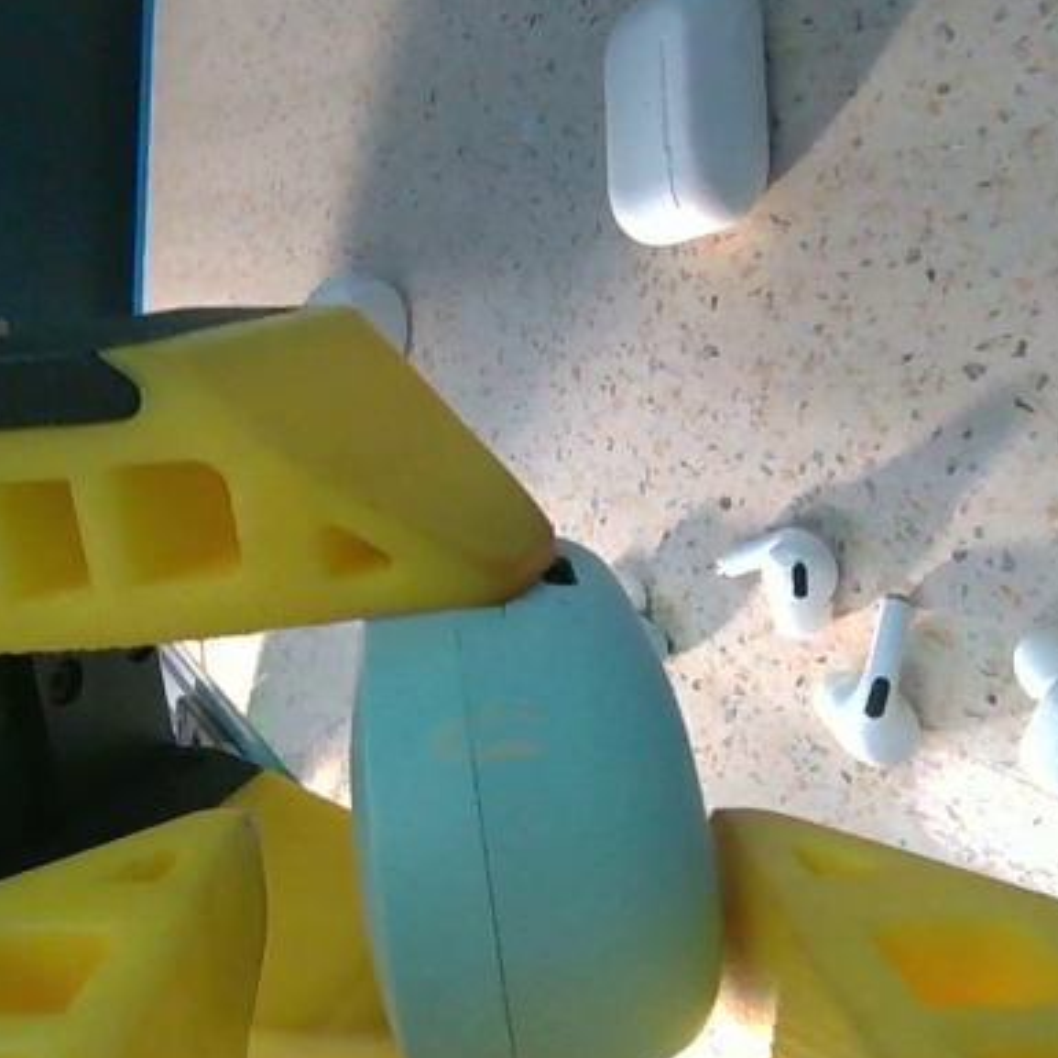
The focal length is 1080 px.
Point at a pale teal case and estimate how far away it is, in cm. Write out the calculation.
Pixel: (531, 853)
Opposite edges: (362, 869), (698, 785)
Size in pixels = √((698 - 362)² + (869 - 785)²) = 346 px
True size ≈ 2.5 cm
Distance from the camera = focal length × true size / size in pixels = 1080 × 2.5 / 346 = 7.8 cm
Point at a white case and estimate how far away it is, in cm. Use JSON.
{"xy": [688, 103], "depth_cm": 23.5}
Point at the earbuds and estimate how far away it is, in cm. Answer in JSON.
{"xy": [875, 688], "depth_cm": 20.4}
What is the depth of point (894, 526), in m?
0.217
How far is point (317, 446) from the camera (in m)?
0.089
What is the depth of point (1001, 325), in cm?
19.6
